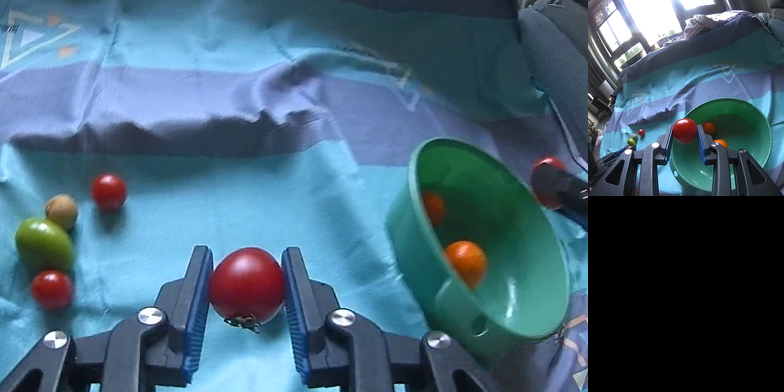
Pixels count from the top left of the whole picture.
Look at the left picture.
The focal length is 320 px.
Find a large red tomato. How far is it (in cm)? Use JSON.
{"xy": [247, 284], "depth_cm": 10.3}
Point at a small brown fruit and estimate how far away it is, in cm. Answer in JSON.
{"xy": [61, 211], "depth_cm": 19.5}
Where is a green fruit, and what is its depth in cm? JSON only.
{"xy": [43, 243], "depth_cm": 16.8}
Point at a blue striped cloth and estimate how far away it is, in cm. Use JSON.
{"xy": [198, 97], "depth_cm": 33.1}
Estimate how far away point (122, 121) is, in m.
0.24
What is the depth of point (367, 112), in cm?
38.8
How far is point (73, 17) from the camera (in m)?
0.39
